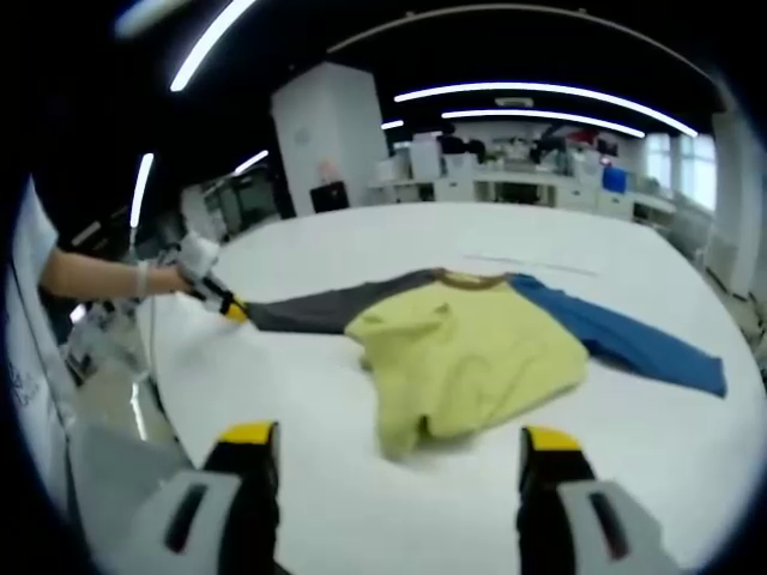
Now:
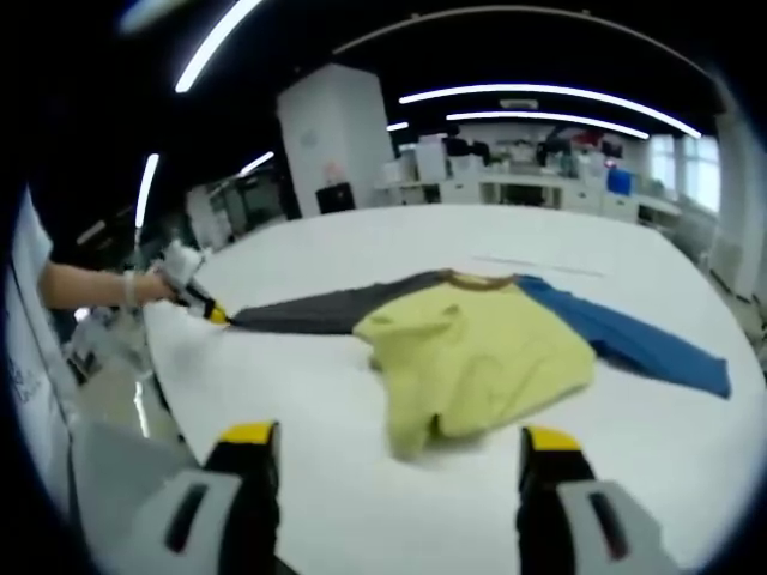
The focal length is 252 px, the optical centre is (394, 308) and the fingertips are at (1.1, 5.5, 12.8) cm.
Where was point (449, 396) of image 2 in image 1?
[437, 397]
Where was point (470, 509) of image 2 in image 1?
[459, 510]
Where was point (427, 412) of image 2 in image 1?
[415, 413]
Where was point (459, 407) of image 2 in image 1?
[447, 408]
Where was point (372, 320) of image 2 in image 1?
[363, 319]
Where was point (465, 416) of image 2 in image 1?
[453, 417]
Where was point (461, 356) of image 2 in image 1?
[451, 356]
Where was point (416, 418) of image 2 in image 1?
[405, 419]
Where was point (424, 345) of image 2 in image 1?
[414, 345]
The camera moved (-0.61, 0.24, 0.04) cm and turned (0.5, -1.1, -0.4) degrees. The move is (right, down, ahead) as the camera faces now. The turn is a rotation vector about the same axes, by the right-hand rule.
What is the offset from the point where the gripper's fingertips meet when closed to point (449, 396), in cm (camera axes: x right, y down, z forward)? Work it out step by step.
Match in image 1: (437, 397)
Lens distortion: small
Without the rotation = (437, 397) rotated by (-0.5, 1.1, 0.4) degrees = (442, 400)
Parallax in x = 442 - 449 = -7 px, too small to triangulate
Depth ≈ 18.5 cm
Right of the camera ≈ 4.3 cm
Down from the camera ≈ 6.9 cm
From the fingertips = (right, down, depth) - fingertips = (4.3, 6.9, 18.5) - (1.1, 5.5, 12.8) = (3.2, 1.4, 5.7) cm
Between the fingers? no
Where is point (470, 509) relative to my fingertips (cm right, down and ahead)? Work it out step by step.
Match in image 1: (459, 510)
Lens distortion: too large to triangulate
Depth ≈ 14.1 cm
Right of the camera ≈ 5.9 cm
Down from the camera ≈ 15.4 cm
From the fingertips = (right, down, depth) - fingertips = (5.9, 15.4, 14.1) - (1.1, 5.5, 12.8) = (4.8, 9.9, 1.3) cm
Between the fingers? no
